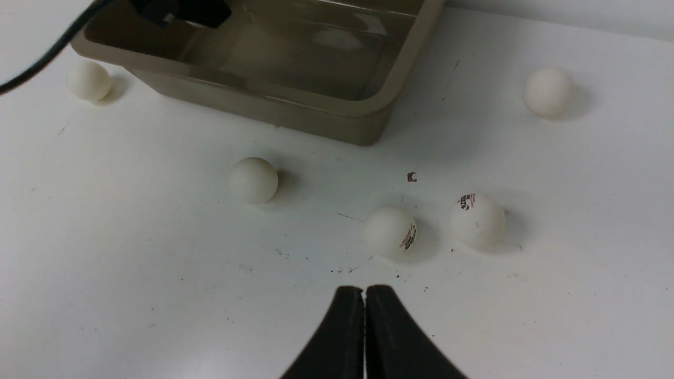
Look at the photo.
**Question:** Pulling a string tight with the table tennis ball near (254, 177) as the anchor and the plain off-white ball near (548, 86) as the far end, which way does it stretch in the image, right or left?
**Answer:** right

**Question:** With only leftward moves allowed in the camera's view, which of the table tennis ball near (254, 177) or the plain off-white ball near (548, 86) should be moved to close the gap between them?
**Answer:** the plain off-white ball

